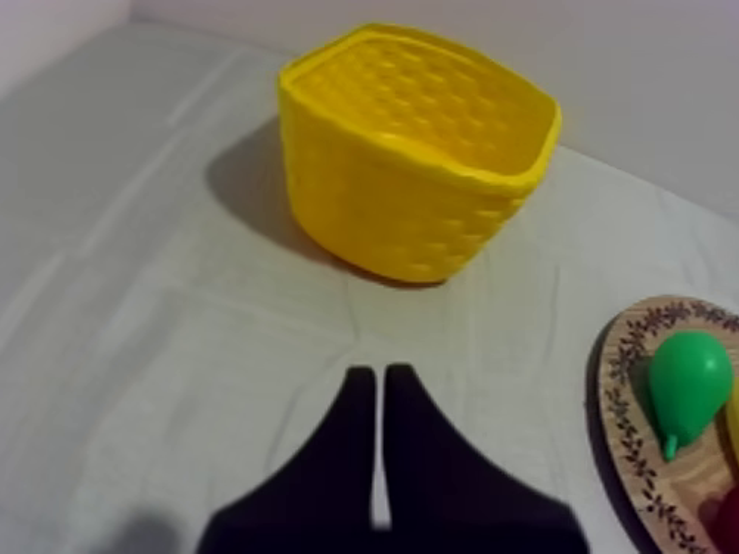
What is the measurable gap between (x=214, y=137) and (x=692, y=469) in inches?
19.39

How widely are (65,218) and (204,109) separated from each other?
20.6cm

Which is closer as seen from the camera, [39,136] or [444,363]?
[444,363]

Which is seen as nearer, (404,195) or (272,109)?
(404,195)

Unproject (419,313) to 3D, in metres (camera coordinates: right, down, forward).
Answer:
(0.036, 0.026, 0.414)

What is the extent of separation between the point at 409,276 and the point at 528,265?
0.134 meters

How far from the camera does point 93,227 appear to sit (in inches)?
15.29

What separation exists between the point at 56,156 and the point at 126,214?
0.105 meters

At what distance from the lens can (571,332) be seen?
0.440 meters

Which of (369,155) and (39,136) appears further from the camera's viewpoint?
(39,136)

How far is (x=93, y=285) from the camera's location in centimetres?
35.1

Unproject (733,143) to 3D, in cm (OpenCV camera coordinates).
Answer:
(48.2, -17.8, 62.9)

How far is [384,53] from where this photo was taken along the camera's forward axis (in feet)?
1.652

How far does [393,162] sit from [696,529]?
12.48 inches

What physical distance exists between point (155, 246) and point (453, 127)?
1.018 feet

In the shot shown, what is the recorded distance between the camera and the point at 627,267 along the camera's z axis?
531 mm

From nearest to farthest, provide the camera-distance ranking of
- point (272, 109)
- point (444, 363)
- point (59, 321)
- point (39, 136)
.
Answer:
point (59, 321)
point (444, 363)
point (39, 136)
point (272, 109)

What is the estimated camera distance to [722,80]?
585mm

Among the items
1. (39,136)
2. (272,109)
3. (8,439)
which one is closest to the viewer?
(8,439)

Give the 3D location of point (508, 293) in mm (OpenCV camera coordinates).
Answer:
(112, 14, 454)

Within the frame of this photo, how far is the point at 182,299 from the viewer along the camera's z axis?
36.4 cm

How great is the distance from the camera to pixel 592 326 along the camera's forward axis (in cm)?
45.1

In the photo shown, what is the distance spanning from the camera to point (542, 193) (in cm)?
59.0
